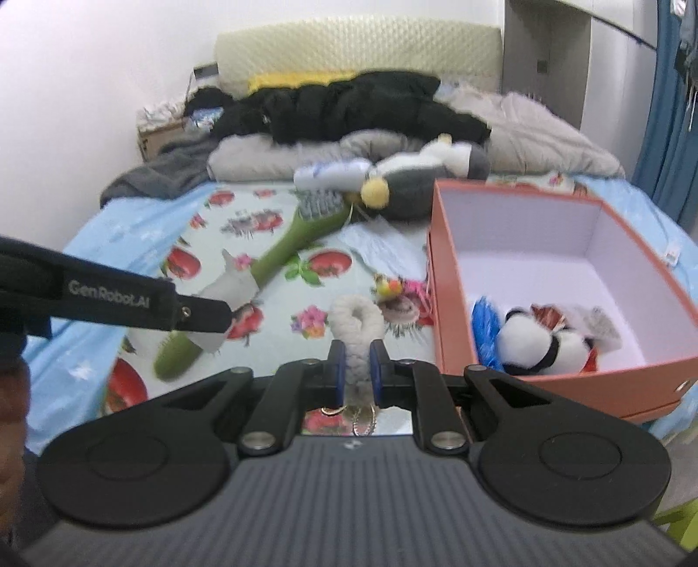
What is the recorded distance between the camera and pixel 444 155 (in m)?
0.590

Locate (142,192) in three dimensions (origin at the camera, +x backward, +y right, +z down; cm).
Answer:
(-76.4, -60.1, -22.2)

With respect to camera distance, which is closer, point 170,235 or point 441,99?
point 170,235

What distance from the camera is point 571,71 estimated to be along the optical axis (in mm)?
1444

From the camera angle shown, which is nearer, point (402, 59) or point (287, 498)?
point (287, 498)

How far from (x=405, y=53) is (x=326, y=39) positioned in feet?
1.593

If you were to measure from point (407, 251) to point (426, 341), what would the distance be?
182 millimetres

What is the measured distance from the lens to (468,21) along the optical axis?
61.13 inches

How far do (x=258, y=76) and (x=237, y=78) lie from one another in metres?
0.148

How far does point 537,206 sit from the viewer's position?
44.8cm

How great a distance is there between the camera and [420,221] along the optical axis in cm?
58.6

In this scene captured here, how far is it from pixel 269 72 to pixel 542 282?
6.296 ft

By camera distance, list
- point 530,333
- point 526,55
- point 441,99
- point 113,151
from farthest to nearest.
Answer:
point 526,55 → point 113,151 → point 441,99 → point 530,333

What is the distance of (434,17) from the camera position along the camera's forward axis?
5.076 ft

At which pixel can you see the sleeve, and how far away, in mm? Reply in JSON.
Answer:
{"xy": [231, 284], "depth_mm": 194}

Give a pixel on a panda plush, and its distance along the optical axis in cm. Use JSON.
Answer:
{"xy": [537, 345], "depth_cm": 27.2}

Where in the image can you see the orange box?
[454, 305]

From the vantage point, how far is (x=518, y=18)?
4.755 ft

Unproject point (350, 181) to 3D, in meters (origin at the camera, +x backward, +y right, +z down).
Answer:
(-0.557, -0.006, -0.156)

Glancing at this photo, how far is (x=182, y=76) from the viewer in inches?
64.74
